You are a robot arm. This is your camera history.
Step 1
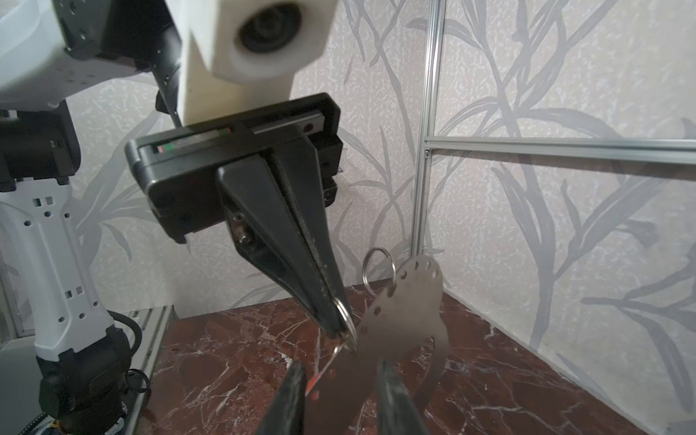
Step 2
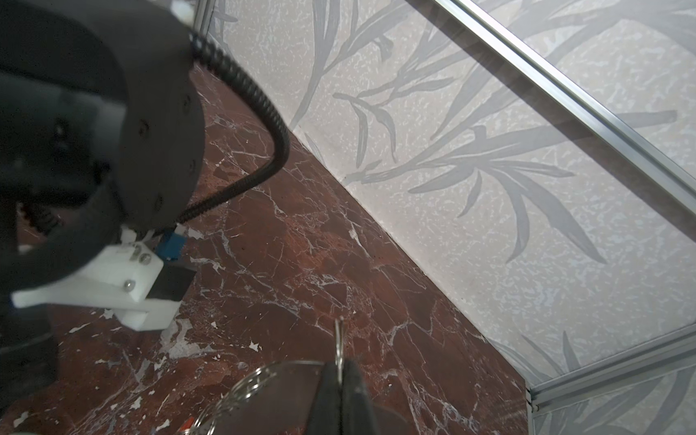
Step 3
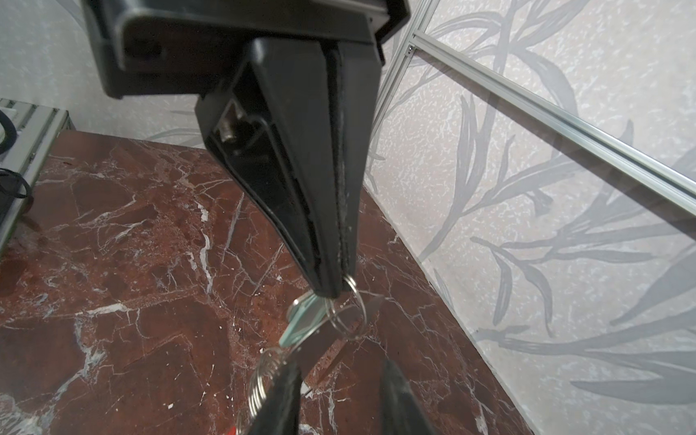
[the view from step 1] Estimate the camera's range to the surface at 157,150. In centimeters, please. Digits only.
11.2
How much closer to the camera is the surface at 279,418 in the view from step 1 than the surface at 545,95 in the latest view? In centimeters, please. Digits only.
44.7
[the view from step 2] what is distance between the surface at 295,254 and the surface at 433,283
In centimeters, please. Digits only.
33.1
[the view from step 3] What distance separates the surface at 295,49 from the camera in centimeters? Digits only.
7.2
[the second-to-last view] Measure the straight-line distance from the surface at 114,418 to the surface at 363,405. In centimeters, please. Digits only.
25.8
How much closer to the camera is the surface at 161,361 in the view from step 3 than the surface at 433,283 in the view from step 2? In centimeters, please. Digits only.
28.6
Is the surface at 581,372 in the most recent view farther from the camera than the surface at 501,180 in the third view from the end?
Nope
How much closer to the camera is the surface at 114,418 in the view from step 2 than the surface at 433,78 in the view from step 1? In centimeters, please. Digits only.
58.6
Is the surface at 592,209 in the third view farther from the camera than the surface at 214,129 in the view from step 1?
Yep
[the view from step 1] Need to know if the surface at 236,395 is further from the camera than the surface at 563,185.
Nope
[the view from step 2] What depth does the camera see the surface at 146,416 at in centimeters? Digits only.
22.4
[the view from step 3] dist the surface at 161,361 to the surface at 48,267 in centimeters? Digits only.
19.1
